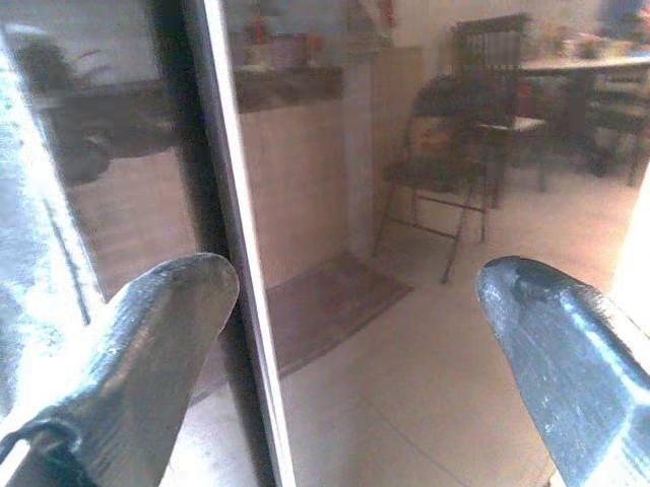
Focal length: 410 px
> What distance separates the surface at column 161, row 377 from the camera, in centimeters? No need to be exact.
7
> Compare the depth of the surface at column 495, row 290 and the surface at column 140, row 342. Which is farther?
surface at column 495, row 290
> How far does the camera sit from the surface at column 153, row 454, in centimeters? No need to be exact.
7
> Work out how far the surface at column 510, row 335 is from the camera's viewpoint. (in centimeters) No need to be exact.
8
